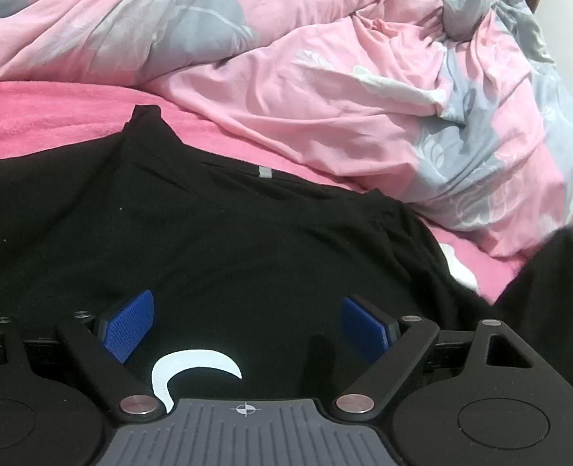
Prompt: Answer this for the image: the spot at pixel (100, 94) closer to the camera than the pink bed sheet at (16, 106)?
Response: no

Prompt: What's the 3D distance the spot at pixel (491, 131) to the spot at pixel (64, 101)?
Response: around 16.5in

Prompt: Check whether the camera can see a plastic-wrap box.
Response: no

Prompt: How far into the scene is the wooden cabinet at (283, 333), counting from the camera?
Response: not in this picture

Prompt: Give the pixel coordinates of a black T-shirt.
Response: (158, 252)

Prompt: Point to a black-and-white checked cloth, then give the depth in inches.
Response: not in this picture

